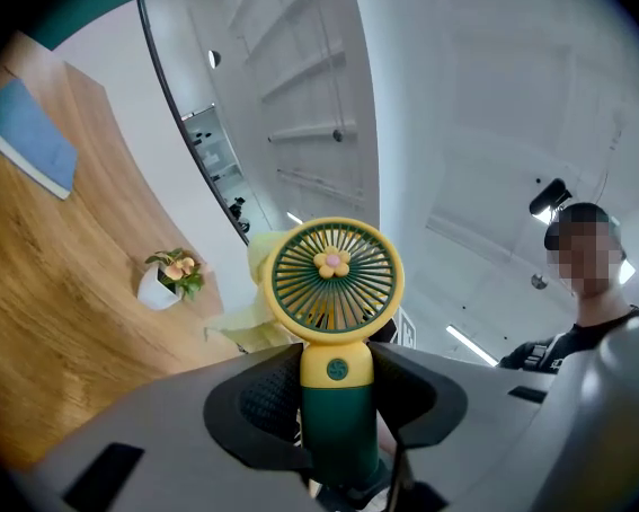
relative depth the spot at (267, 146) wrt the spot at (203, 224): 4.22 metres.
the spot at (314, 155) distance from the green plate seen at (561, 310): Green plate not visible.
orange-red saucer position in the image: Can't see any orange-red saucer.
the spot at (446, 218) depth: 2.26 metres.
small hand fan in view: Yes.
